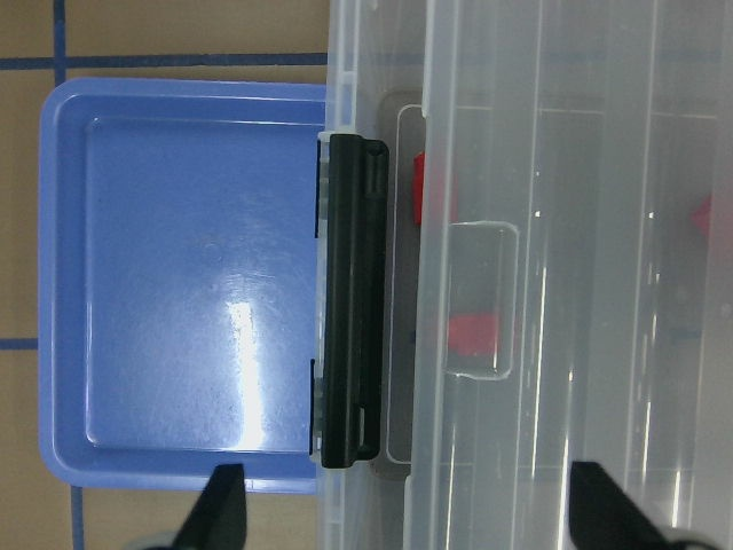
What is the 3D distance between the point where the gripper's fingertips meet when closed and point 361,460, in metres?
0.14

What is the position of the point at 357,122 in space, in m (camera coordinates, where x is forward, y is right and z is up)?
(0.286, -0.007, 0.082)

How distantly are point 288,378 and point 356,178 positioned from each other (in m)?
0.23

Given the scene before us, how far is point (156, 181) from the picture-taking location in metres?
0.45

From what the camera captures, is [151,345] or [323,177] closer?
[323,177]

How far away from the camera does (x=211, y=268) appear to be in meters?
0.45

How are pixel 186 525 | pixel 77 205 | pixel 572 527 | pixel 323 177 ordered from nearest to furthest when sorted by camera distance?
1. pixel 186 525
2. pixel 572 527
3. pixel 323 177
4. pixel 77 205

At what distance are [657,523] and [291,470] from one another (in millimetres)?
320

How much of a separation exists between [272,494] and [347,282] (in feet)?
0.88

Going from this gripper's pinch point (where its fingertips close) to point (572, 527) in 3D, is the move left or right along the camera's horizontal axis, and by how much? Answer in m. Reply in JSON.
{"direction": "right", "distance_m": 0.043}

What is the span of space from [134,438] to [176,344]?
0.298 ft

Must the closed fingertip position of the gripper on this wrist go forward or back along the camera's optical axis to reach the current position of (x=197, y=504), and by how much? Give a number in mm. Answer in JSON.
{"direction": "back", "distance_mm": 40}

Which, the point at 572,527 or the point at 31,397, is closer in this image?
the point at 572,527

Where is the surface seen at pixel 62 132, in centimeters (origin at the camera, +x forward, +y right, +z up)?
(42.8, -25.0, 11.5)

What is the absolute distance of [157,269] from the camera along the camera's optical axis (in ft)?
1.48

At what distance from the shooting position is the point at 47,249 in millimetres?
426

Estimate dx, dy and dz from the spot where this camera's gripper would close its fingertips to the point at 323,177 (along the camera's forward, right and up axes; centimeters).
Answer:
(12.7, -3.8, 11.1)

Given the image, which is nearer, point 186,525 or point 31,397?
point 186,525

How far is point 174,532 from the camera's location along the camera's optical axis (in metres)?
0.46

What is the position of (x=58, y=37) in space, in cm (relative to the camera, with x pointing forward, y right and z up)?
(44.5, -26.4, 20.0)

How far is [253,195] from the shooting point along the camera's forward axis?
1.472 feet

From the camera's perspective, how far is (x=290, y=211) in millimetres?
450

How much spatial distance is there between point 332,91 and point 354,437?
18.8 centimetres

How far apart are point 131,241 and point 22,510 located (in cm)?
25.8

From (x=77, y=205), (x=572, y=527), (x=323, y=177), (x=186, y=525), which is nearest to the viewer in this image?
(x=186, y=525)

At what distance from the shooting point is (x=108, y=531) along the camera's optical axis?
46.3 centimetres

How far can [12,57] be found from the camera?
0.45m
